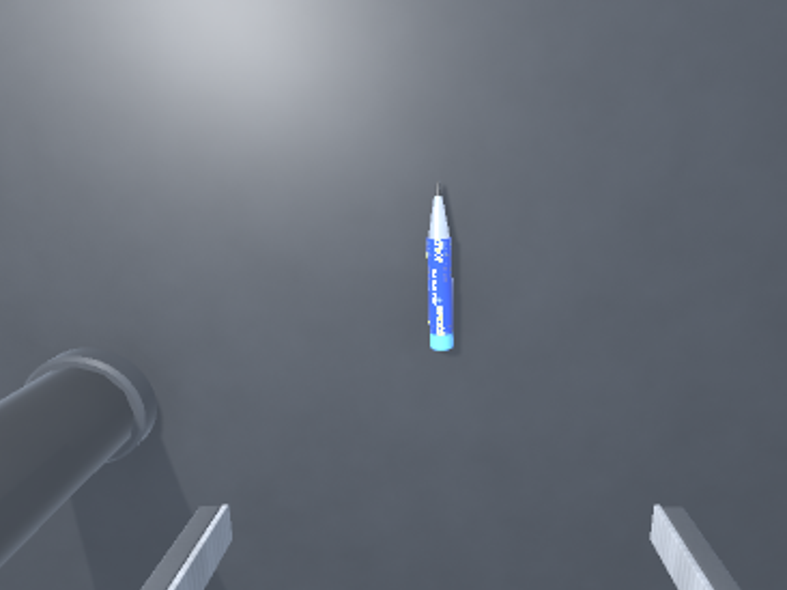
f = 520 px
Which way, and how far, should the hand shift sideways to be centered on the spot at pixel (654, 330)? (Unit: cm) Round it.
17 centimetres right, more or less.
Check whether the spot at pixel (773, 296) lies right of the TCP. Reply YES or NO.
YES.
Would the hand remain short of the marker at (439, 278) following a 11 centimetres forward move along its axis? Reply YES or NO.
YES.
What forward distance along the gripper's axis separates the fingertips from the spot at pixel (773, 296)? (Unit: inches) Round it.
11 inches ahead.
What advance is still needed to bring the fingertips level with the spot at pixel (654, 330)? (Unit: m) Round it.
Something like 0.27 metres.
